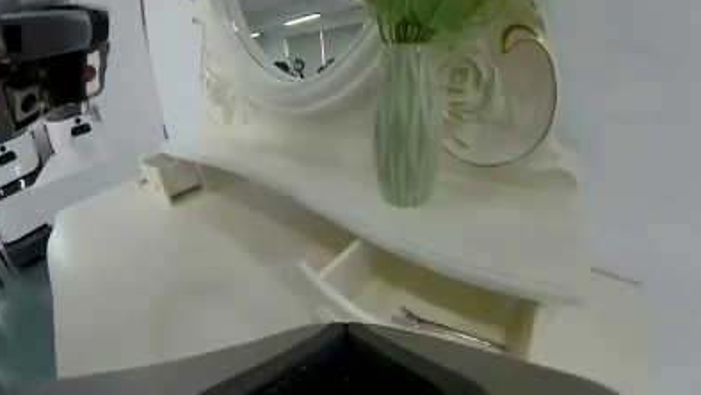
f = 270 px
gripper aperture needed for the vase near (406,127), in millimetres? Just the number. 48
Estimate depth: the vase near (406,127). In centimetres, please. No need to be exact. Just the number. 19
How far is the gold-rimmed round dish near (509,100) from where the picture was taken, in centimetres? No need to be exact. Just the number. 21
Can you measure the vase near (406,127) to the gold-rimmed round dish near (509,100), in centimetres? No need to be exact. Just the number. 11
